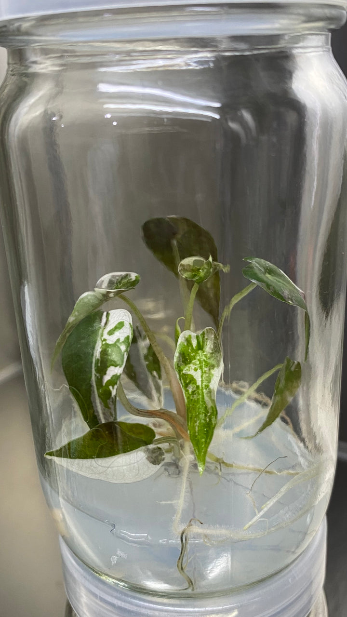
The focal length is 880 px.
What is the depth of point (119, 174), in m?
0.19
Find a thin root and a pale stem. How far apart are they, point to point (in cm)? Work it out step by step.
Thin root: pixel (184, 553), depth ≈ 19.5 cm
Pale stem: pixel (162, 360), depth ≈ 20.4 cm
Gap in the image plane ≈ 4.2 cm
Depth gap = 20.4 - 19.5 = 0.9 cm
Distance = sqrt(gap in the image plane^2 + depth gap^2) = sqrt(4.2^2 + 0.9^2) = 4.3 cm
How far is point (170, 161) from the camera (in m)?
0.19
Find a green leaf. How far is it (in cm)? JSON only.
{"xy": [199, 385], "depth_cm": 16.9}
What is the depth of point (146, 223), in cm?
19.8
